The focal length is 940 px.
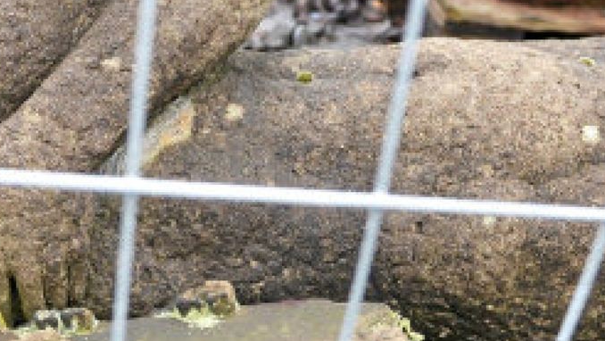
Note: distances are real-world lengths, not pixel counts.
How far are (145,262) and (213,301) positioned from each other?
0.87 ft

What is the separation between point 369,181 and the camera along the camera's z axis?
6.32 feet

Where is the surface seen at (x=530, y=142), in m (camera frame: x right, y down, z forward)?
(0.45, -0.06, 1.91)

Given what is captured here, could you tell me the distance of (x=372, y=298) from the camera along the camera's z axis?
191cm

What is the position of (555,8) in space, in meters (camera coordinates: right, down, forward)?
(0.94, -0.61, 3.57)

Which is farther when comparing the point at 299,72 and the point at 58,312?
the point at 299,72

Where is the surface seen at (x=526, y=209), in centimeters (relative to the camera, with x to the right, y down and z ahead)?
(26, 5, 114)

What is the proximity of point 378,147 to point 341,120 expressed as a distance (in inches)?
3.7

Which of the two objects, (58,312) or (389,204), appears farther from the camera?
(58,312)

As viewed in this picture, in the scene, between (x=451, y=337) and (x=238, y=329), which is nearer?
(x=238, y=329)

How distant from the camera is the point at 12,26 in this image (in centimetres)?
175

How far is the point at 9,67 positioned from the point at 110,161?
0.88ft

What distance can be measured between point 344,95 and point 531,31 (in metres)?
1.74

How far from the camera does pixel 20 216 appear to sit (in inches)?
68.1

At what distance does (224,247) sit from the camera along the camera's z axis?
1876 mm

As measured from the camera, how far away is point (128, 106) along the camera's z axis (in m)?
1.79

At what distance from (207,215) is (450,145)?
503 mm

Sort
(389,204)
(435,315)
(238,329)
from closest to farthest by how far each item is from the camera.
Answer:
(389,204) → (238,329) → (435,315)

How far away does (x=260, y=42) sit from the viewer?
3958 mm

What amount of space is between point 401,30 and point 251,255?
257 centimetres

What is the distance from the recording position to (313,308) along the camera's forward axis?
1.67 metres

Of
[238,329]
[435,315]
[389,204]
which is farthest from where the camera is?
[435,315]

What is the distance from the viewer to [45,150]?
1.74 meters
